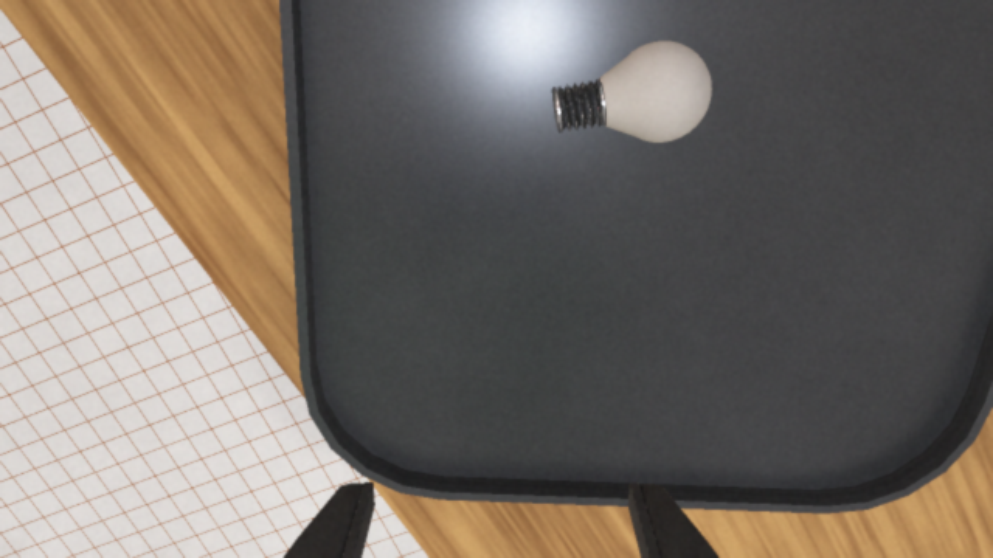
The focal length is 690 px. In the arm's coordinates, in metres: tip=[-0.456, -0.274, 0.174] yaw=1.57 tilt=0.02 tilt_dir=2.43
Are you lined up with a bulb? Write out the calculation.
Bulb: pixel (641, 95)
Where the gripper would land: (497, 312)
Error right in the picture: about 0.033 m
Error up in the picture: about 0.066 m
Picture right, in the arm's axes = (cos(yaw), sin(yaw)) = (cos(1.57), sin(1.57)) = (0.001, 1.000)
Picture up, in the arm's axes = (-sin(yaw), cos(yaw)) = (-1.000, 0.001)
Move = error right * picture right + error up * picture up = 0.033 * (0.001, 1.000) + 0.066 * (-1.000, 0.001) = (-0.066, 0.033) m
New position = tip + move = (-0.456, -0.274) + (-0.066, 0.033) = (-0.522, -0.241) m
Length of the move = sqrt((-0.066)^2 + 0.033^2) = 0.074 m
Lined up (within 0.02 m)? 0.074 >= 0.02, so no
